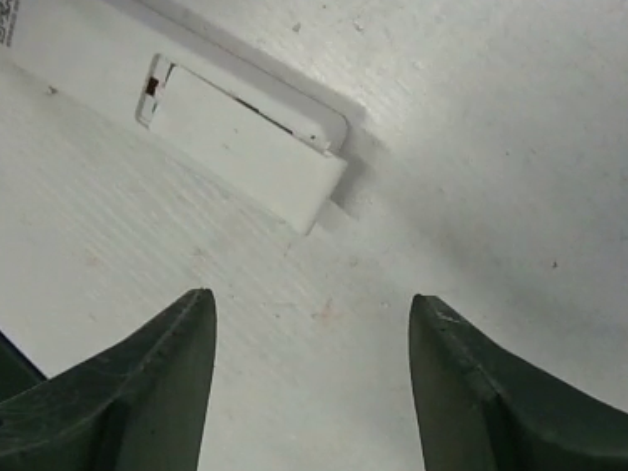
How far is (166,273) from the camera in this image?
0.252m

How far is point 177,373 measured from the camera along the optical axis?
0.361 ft

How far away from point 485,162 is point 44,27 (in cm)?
14.7

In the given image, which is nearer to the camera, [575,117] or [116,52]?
[575,117]

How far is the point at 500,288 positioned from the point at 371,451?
81 mm

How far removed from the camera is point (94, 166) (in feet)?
0.816

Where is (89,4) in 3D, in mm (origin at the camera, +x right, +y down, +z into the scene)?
(-70, -72, 204)

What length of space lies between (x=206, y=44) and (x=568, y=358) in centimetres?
15.0

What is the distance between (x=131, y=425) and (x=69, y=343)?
216mm

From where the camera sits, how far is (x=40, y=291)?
280 millimetres

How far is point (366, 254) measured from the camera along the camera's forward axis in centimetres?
21.8

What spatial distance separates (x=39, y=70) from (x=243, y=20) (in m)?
0.071

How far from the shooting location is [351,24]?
197 mm

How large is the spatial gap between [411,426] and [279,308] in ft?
0.205

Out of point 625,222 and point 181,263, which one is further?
point 181,263

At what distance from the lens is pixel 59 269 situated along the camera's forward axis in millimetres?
272

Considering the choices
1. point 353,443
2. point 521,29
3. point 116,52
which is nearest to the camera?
point 521,29

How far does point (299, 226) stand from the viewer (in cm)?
19.9

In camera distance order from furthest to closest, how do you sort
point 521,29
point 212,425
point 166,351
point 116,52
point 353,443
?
point 212,425
point 353,443
point 116,52
point 521,29
point 166,351

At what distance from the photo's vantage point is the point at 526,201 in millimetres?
193

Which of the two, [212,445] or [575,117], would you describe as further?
[212,445]

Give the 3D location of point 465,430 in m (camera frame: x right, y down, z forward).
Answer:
(0.021, 0.027, 0.093)

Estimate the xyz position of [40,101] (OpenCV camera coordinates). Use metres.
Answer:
(-0.104, -0.051, 0.249)
